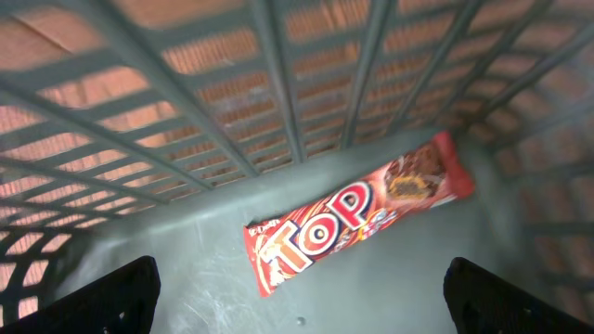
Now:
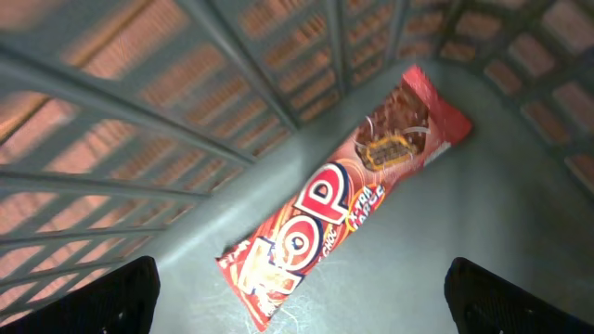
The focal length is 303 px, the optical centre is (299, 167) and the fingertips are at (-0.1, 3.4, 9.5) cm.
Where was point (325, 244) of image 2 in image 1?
[339, 242]
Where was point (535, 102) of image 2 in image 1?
[525, 188]
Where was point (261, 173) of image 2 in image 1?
[301, 172]
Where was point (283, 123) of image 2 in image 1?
[341, 139]
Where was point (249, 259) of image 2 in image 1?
[276, 234]
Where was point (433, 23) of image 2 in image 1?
[474, 107]
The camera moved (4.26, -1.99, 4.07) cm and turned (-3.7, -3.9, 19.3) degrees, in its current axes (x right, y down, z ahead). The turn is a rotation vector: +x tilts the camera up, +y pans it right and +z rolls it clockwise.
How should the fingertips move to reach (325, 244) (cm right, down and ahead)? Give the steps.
In image 1: (339, 242)
Lens distortion: small
With the camera's turn undone = (339, 242) rotated by (3.7, 3.9, -19.3) degrees = (379, 202)
Shift in x = 379 - 325 = 54 px
Pixels from centre = 379 - 299 = 80 px
Depth = (focal length × move right - pixels from centre × move ahead) / shift = (303 × 4.26 - 80 × 4.07) / 54 = (1290.78 - 325.6) / 54 = 965.18 / 54 = 17.9 cm
Right of the camera = (x - centre x) × depth / focal length = (325 - 299) × 17.9 / 303 = 1.5 cm
Down from the camera = (y - centre y) × depth / focal length = (244 - 167) × 17.9 / 303 = 4.5 cm
From the fingertips = (right, down, depth) - fingertips = (1.5, 4.5, 17.9) - (-0.1, 3.4, 9.5) = (1.6, 1.1, 8.4) cm
If I closed now, would that point be between the fingertips? no
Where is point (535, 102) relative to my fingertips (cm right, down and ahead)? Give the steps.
In image 1: (525, 188)
Lens distortion: small
With the camera's turn undone = (525, 188) rotated by (3.7, 3.9, -19.3) degrees = (550, 85)
Shift in y = 85 - 102 = -17 px
Pixels from centre = 85 - 167 = -82 px
Depth = (focal length × move down - pixels from centre × move ahead) / shift = (303 × (-1.99) - (-82) × 4.07) / (-17) = (-602.97 - (-333.74)) / (-17) = -269.23 / (-17) = 15.8 cm
Right of the camera ≈ 12.5 cm
Down from the camera ≈ -3.4 cm
From the fingertips = (right, down, depth) - fingertips = (12.5, -3.4, 15.8) - (-0.1, 3.4, 9.5) = (12.6, -6.8, 6.3) cm
If I closed now, would that point be between the fingertips? no
